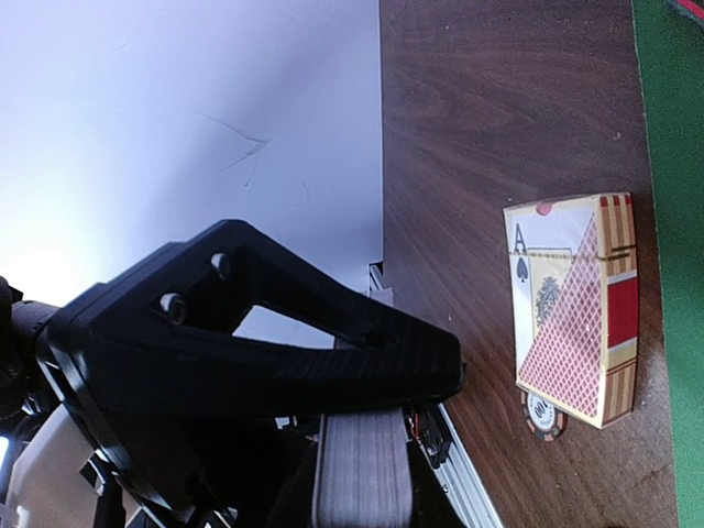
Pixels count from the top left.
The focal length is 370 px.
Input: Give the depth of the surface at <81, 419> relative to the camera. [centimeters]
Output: 7.4 cm
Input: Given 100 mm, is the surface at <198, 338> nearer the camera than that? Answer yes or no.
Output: Yes
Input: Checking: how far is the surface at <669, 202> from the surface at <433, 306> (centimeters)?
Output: 25.7 cm
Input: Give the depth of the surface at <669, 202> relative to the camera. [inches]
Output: 3.7 in
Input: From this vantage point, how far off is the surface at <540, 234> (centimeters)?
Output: 14.5 cm
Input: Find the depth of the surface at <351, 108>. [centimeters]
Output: 43.4 cm
